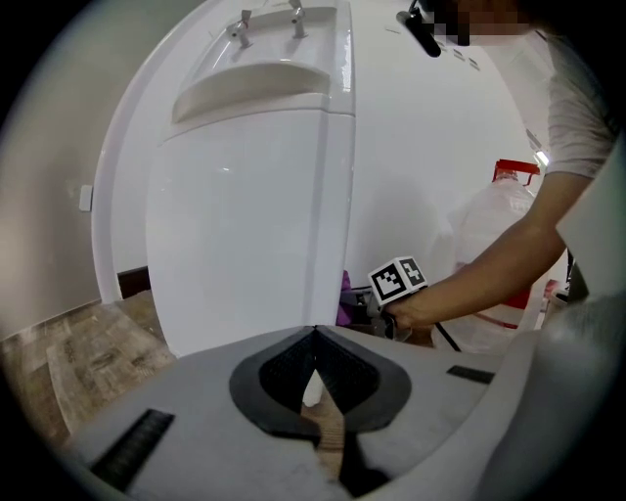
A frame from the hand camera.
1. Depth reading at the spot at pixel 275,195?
13.7 centimetres
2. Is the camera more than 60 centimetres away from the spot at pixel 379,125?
no
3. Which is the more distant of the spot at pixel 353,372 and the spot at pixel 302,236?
the spot at pixel 302,236
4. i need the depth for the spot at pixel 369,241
41.7 centimetres
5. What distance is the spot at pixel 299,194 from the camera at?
13.6 centimetres
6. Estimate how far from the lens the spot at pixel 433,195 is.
36.8 centimetres
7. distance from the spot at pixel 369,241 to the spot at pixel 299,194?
33.3 centimetres
